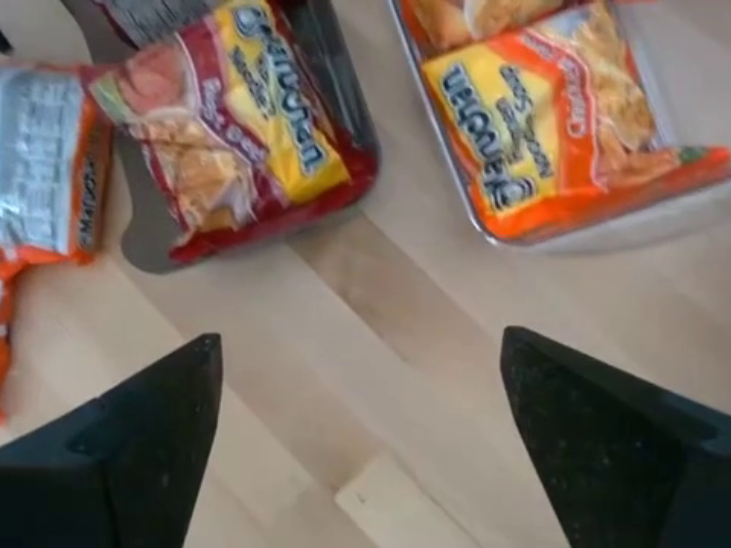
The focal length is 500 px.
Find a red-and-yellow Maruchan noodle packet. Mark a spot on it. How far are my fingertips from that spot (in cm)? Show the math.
Where the fingertips would meet: pixel (365, 355), depth: about 10.9 cm
Red-and-yellow Maruchan noodle packet: pixel (29, 145), depth: about 31.2 cm
Ahead = object depth - fingertip depth = 31.2 - 10.9 = 20.3 cm
Right of the fingertips: about -19.3 cm
Down from the fingertips: about -9.8 cm
Distance = sqrt(ahead^2 + right^2 + down^2) = sqrt(20.3^2 + (-19.3)^2 + (-9.8)^2) = 29.7 cm
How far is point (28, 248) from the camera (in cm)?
32.8
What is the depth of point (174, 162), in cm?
26.3
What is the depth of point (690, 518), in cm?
6.0
